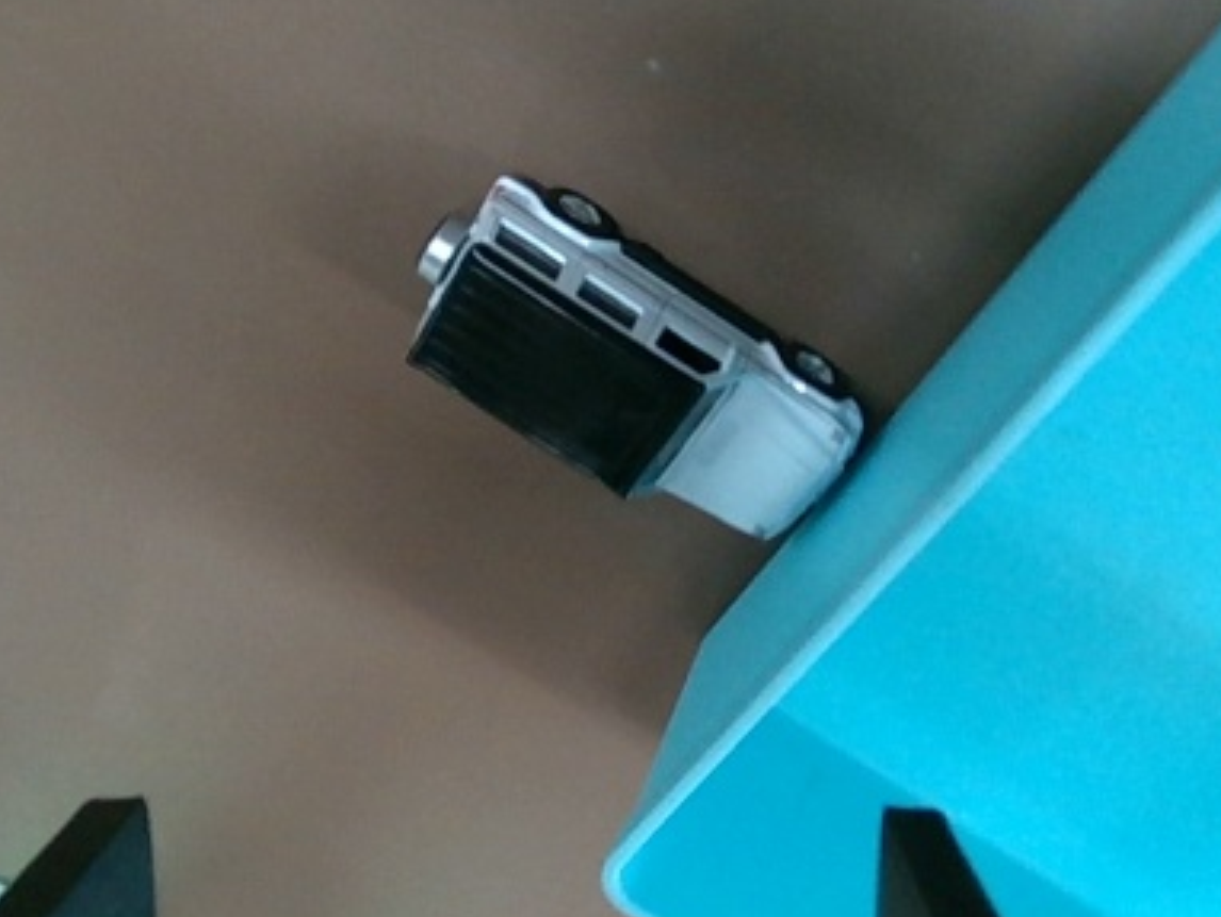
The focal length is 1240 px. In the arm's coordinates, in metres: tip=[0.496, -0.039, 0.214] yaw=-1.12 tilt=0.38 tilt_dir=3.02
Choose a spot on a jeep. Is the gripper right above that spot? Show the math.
Jeep: pixel (637, 359)
Where the gripper would land: (708, 321)
Offset right in the picture ≈ -0.015 m
Offset up in the picture ≈ -0.003 m
Picture right, in the arm's axes = (cos(yaw), sin(yaw)) = (cos(-1.12), sin(-1.12)) = (0.436, -0.900)
Picture up, in the arm's axes = (-sin(yaw), cos(yaw)) = (0.900, 0.436)
Move = offset right * picture right + offset up * picture up = -0.015 * (0.436, -0.900) + (-0.003) * (0.900, 0.436) = (-0.009, 0.012) m
New position = tip + move = (0.496, -0.039) + (-0.009, 0.012) = (0.487, -0.027) m
Length of the move = sqrt((-0.009)^2 + 0.012^2) = 0.015 m
Lined up (within 0.02 m)? 0.015 < 0.02, so yes
